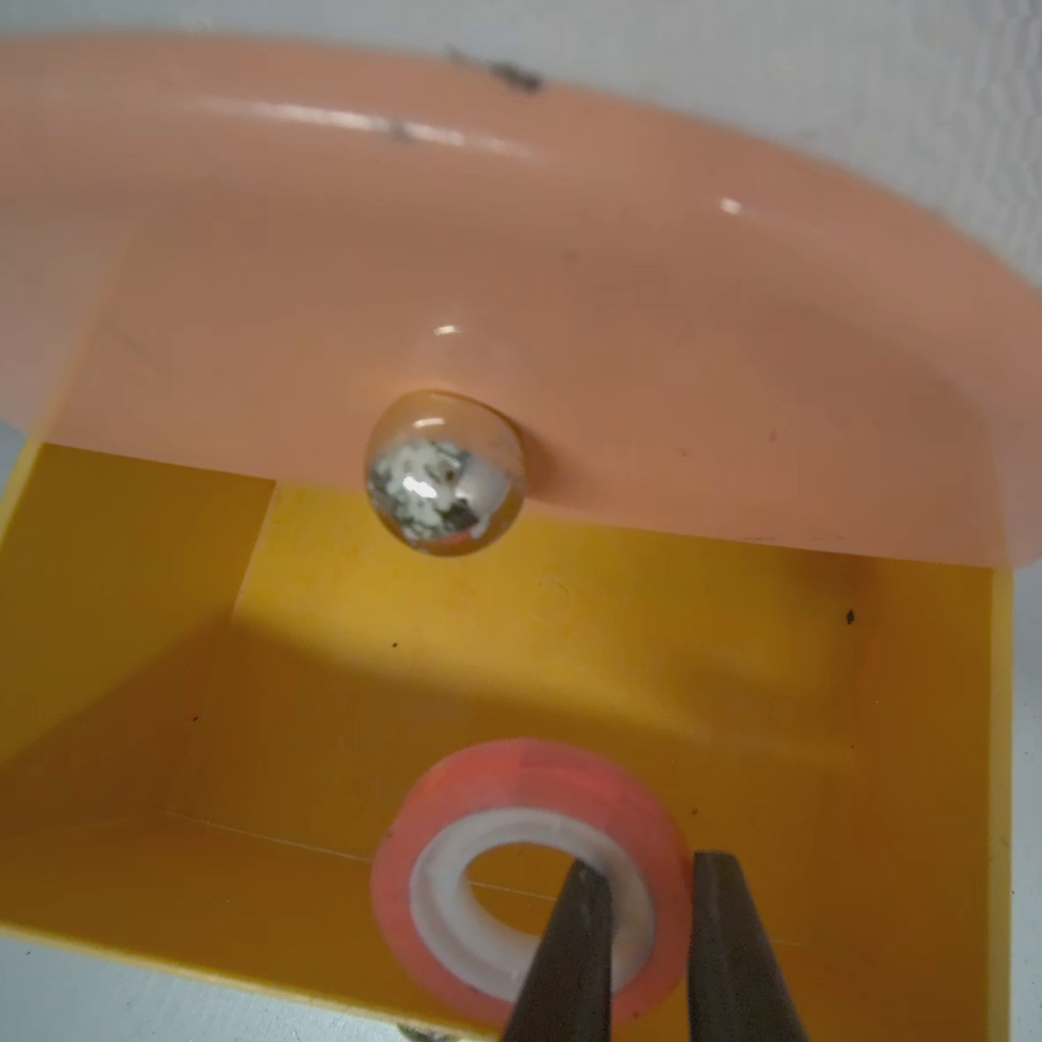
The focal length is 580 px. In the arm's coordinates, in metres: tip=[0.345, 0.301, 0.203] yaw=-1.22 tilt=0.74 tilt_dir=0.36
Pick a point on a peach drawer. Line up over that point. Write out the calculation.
Peach drawer: at (551, 267)
Going straight down, the gripper lands at: (633, 875)
Error right in the image ≈ -0.009 m
Error up in the image ≈ 0.060 m
Image right, in the arm's axes = (cos(yaw), sin(yaw)) = (cos(-1.22), sin(-1.22)) = (0.344, -0.939)
Image up, in the arm's axes = (-sin(yaw), cos(yaw)) = (0.939, 0.344)
Move = error right × image right + error up × image up = -0.009 × (0.344, -0.939) + 0.060 × (0.939, 0.344) = (0.053, 0.029) m
Goal = tip + move = (0.345, 0.301) + (0.053, 0.029) = (0.398, 0.330) m
Length of the move = √(0.053² + 0.029²) = 0.060 m
Lined up to begin with (within 0.02 m)? 0.060 ≥ 0.02, so no
